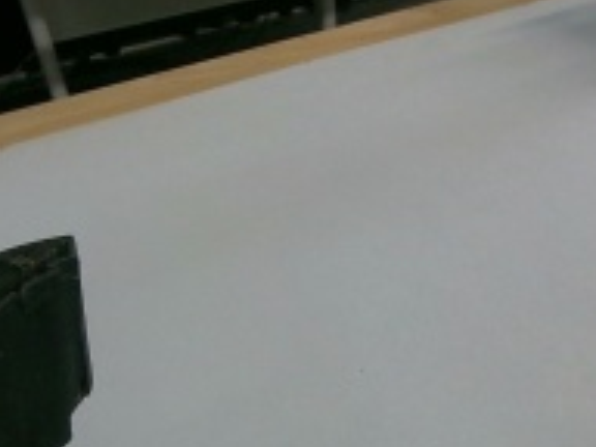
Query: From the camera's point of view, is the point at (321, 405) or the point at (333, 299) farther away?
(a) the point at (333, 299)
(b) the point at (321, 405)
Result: a
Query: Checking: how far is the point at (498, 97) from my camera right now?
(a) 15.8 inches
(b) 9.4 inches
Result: a
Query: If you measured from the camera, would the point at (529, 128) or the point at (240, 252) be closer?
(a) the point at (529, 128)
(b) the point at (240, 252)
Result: b
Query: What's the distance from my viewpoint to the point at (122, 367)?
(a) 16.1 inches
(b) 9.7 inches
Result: b
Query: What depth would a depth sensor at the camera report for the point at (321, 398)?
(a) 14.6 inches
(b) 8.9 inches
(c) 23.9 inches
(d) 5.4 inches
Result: b
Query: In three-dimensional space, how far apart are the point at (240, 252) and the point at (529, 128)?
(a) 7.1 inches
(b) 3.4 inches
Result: a
